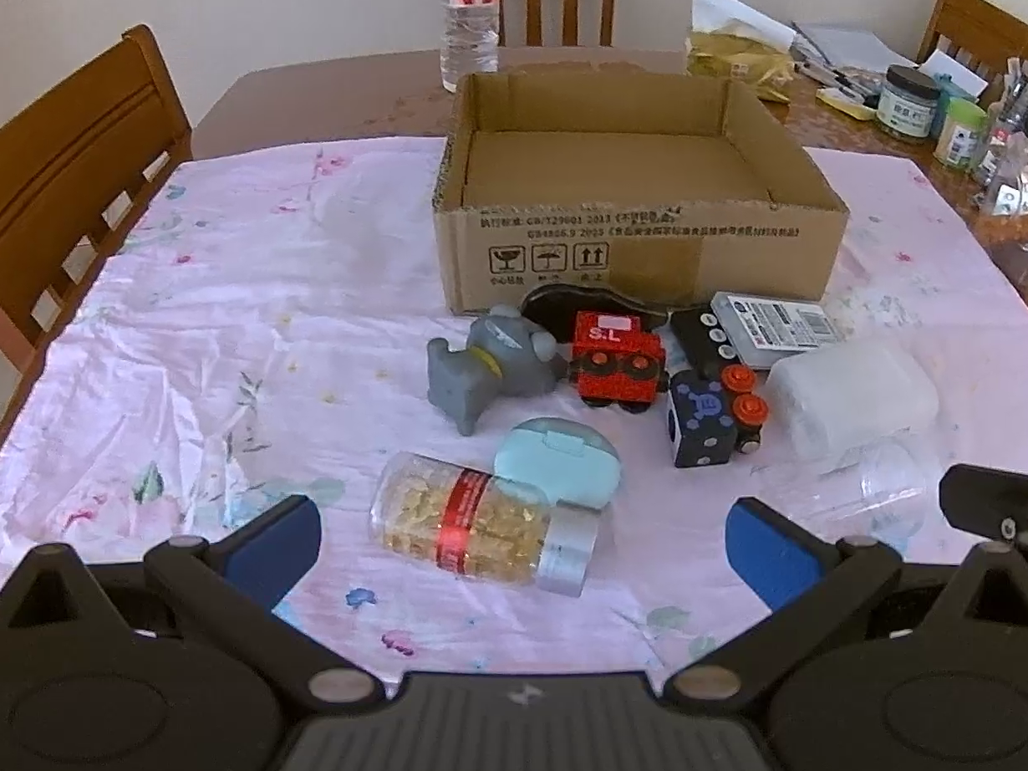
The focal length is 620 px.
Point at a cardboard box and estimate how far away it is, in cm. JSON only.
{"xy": [678, 209], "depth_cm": 33.3}
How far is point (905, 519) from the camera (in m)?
0.276
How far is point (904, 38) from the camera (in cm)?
132.2
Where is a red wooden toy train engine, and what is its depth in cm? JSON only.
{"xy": [617, 364], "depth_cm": 31.9}
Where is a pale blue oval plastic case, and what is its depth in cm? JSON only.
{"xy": [566, 458], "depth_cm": 28.5}
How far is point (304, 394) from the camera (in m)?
0.336
